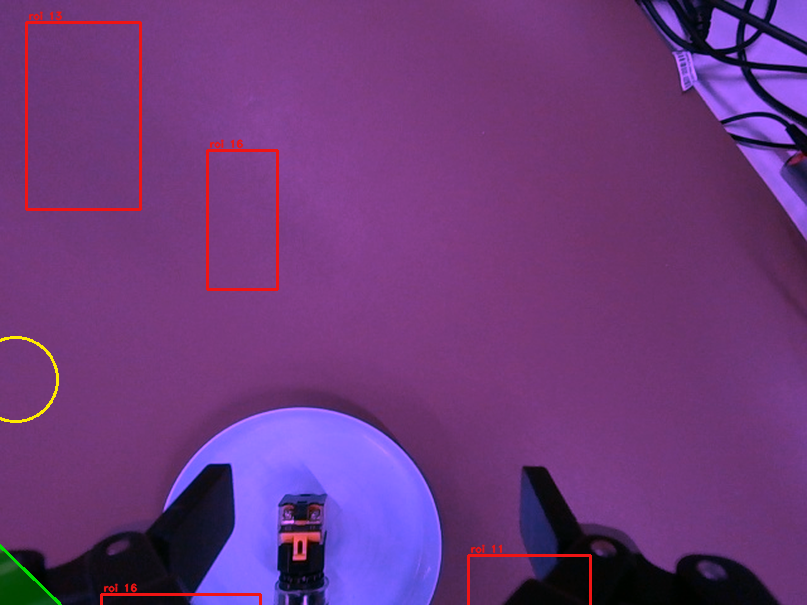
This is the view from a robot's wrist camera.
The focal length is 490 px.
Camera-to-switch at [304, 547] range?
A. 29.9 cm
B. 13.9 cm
A
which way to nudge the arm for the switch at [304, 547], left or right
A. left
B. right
A
